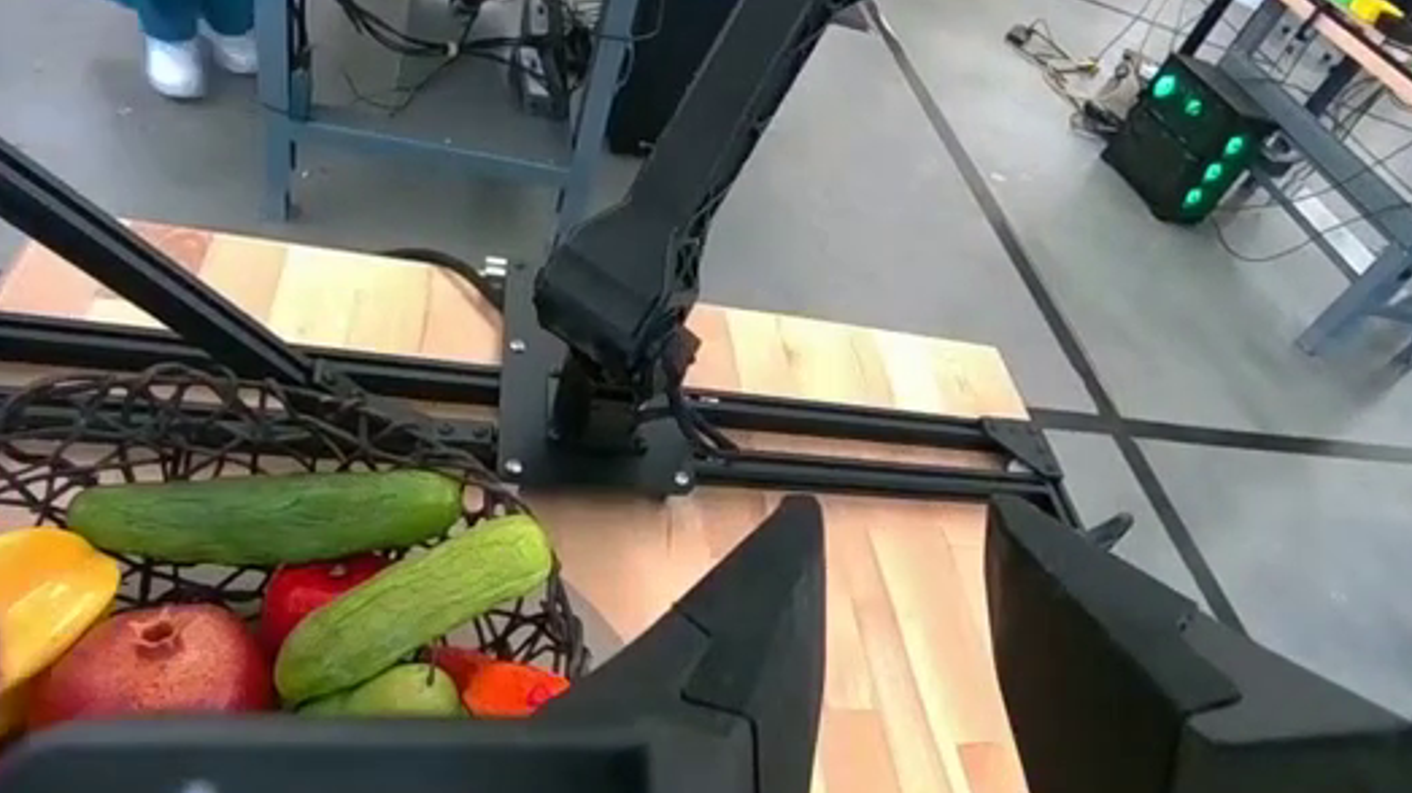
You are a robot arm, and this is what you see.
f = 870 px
Is it the red pomegranate-like fruit or the basket at (174, 422) that's farther from the camera?

basket

Grasp planning: width of the cucumber at (263, 519)? I need it in millimeters. Number only.

41

Give the depth of the cucumber at (263, 519) relative to the camera. I need it in millimeters. Number only.

384

